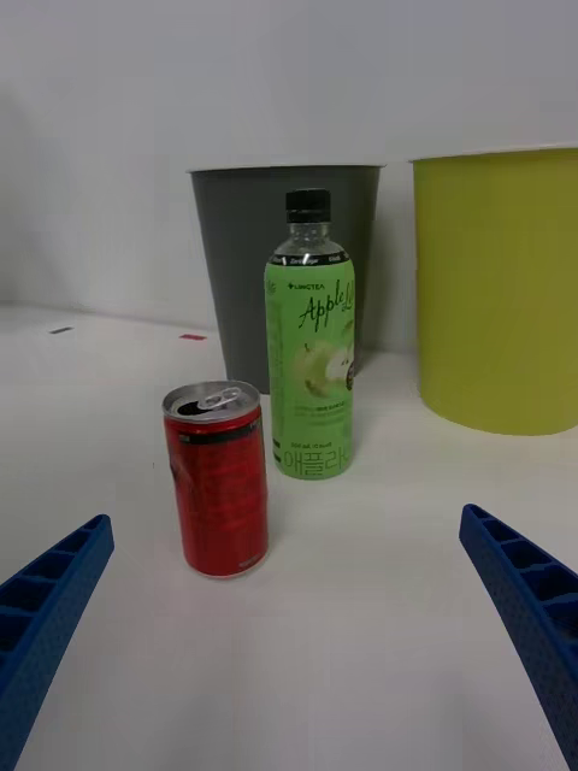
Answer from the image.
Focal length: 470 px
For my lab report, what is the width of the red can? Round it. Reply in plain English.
2 inches wide.
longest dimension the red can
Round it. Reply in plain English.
Around 4 inches long.
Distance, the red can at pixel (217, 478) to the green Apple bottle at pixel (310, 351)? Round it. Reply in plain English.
Estimated: 5 inches.
